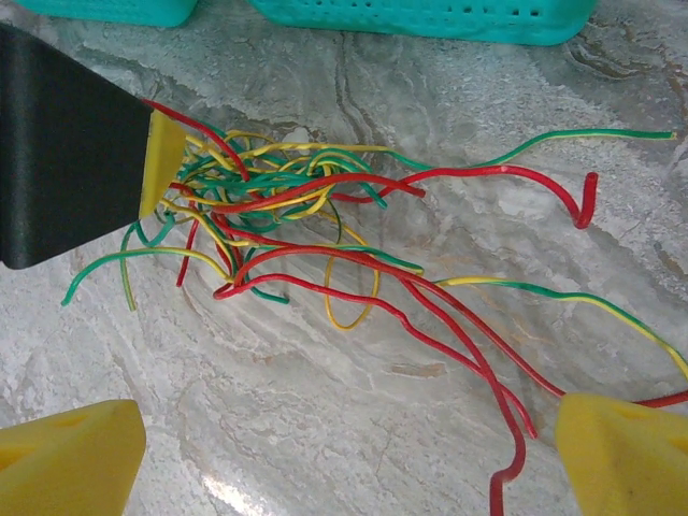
1. Could you work out how far sideways the hand must move to line up with the mid teal basket @ (524, 22)? (Unit: millimeters)
Close to 84 mm to the right.
2. Is the gripper going to be short of the mid teal basket @ (524, 22) even after moving 210 mm in the direction it points? Write 1 for yes and 0 for no.
0
